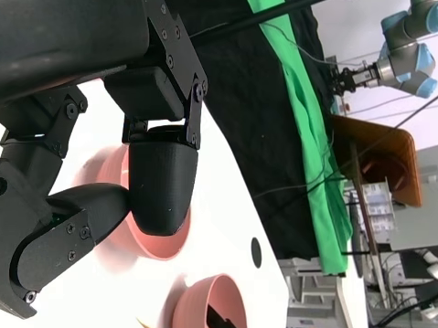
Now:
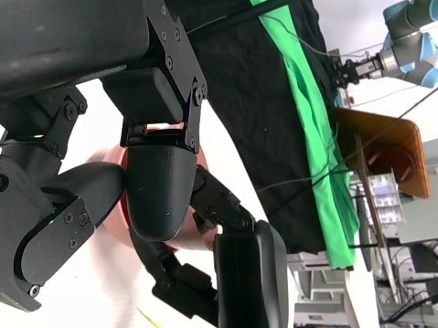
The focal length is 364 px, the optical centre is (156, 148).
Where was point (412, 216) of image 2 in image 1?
[405, 225]
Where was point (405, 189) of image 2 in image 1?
[398, 198]
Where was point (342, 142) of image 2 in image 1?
[337, 150]
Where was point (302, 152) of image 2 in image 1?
[298, 159]
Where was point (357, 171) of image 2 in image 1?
[351, 179]
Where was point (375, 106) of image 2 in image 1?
[371, 114]
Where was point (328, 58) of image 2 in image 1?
[326, 65]
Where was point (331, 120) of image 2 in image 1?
[327, 127]
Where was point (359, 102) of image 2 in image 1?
[355, 110]
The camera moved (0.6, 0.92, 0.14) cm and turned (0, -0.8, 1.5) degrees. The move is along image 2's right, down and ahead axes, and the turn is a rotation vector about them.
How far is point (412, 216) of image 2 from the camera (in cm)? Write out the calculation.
In image 1: (405, 225)
Lens distortion: too large to triangulate
Estimated depth ≈ 136.0 cm
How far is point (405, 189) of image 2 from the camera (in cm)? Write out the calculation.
In image 1: (398, 198)
Lens distortion: small
Without the rotation = (398, 198) rotated by (0, 0.8, -1.5) degrees = (407, 192)
Parallax in y = 192 − 189 = 3 px, too small to triangulate
Estimated depth ≈ 107.5 cm
